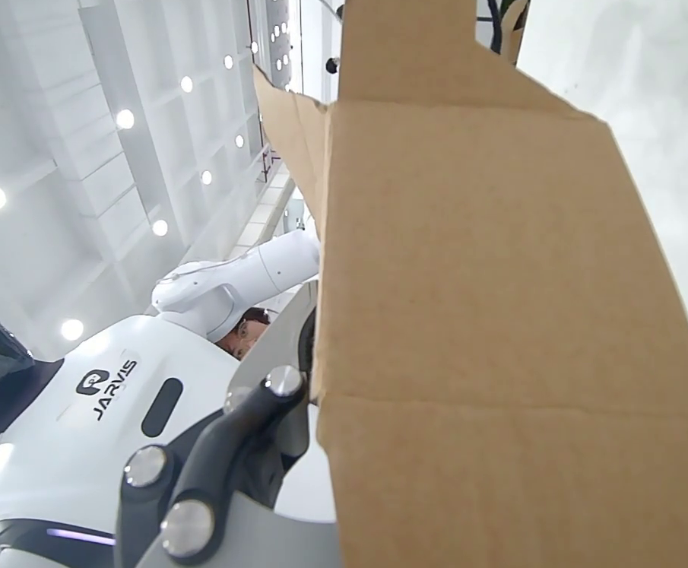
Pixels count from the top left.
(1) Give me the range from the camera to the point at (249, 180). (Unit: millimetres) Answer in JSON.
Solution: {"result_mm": 7200}
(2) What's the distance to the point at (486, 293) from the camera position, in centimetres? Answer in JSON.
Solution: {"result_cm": 7.2}
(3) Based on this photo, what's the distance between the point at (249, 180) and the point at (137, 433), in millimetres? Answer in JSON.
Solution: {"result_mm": 7401}
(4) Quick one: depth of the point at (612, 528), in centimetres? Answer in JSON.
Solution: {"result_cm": 5.4}
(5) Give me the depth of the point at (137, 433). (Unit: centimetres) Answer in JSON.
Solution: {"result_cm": 36.9}
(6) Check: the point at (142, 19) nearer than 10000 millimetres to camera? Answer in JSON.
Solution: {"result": true}
